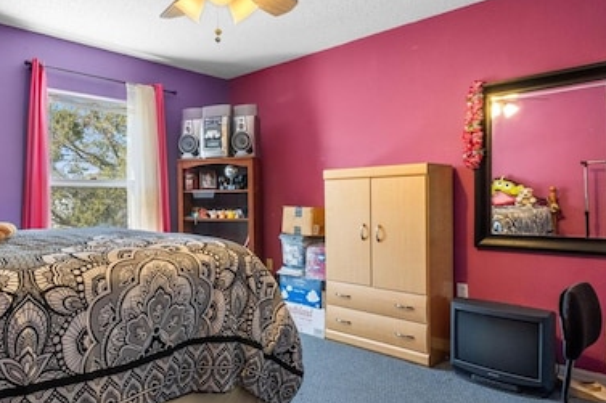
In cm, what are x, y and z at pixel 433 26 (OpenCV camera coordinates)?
(92, -130, 343)

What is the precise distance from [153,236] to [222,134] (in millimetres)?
2266

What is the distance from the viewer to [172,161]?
408 centimetres

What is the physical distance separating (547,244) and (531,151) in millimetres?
605

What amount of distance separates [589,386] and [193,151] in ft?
10.9

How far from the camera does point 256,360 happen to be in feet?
5.50

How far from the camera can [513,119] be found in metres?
3.13

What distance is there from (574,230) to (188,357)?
254cm

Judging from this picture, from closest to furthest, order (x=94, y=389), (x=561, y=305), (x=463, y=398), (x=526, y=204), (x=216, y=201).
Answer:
(x=94, y=389), (x=561, y=305), (x=463, y=398), (x=526, y=204), (x=216, y=201)

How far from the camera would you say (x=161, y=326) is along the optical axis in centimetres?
138

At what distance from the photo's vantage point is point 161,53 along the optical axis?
3732 mm

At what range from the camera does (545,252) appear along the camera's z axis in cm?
305

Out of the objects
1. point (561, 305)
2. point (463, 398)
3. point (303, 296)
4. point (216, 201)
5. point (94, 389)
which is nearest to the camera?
point (94, 389)

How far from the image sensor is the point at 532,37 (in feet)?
10.1

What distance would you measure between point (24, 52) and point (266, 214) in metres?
2.62

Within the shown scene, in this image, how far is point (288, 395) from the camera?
71.3 inches

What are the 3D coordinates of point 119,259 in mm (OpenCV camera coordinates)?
(-631, 199, 1345)

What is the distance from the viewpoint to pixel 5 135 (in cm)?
283

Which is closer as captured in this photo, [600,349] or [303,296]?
[600,349]

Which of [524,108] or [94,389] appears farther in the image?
[524,108]

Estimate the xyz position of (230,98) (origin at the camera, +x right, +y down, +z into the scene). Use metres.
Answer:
(-0.85, -1.15, 4.69)

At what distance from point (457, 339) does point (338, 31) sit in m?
2.46

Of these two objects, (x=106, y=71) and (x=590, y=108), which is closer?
(x=590, y=108)
